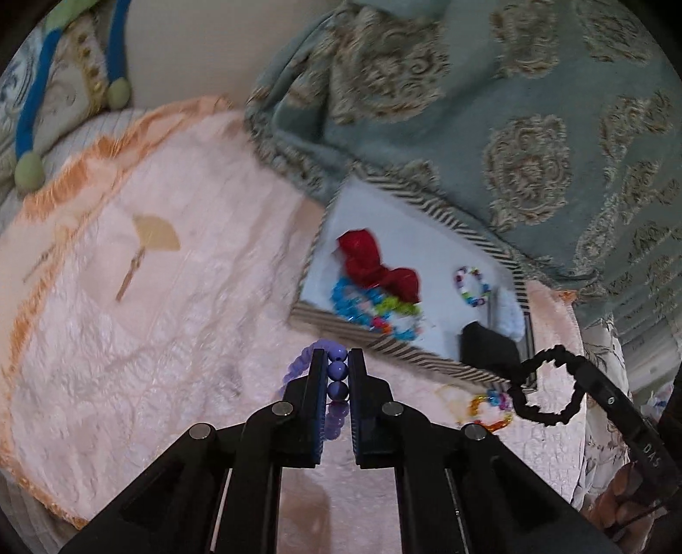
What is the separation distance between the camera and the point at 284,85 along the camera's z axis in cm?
30.5

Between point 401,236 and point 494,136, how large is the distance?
24.3cm

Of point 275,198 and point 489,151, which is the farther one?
point 489,151

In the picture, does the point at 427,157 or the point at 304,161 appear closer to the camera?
the point at 304,161

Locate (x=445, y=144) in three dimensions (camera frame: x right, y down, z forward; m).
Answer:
(0.161, -0.207, 0.356)

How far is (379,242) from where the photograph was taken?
1.056 feet

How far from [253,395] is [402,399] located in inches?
5.30

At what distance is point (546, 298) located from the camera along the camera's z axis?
40.1 centimetres

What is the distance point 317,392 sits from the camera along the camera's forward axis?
8.9 cm

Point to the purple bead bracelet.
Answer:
[337,369]

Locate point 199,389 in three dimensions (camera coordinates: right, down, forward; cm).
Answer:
(-10.1, 8.0, 15.9)

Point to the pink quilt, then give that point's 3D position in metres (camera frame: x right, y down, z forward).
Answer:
(122,322), at (-0.184, 0.036, 0.167)

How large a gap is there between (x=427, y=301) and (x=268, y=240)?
7.57 inches

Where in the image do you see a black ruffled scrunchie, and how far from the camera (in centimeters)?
(546, 390), 31.1 centimeters

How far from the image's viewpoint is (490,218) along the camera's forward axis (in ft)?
1.308

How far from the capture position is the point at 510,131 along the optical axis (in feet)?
1.078

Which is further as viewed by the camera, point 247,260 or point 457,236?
point 457,236

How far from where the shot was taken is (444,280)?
335 millimetres

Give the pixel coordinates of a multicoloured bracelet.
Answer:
(491,407)

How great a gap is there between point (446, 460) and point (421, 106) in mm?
398

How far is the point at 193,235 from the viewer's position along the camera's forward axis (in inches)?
9.47
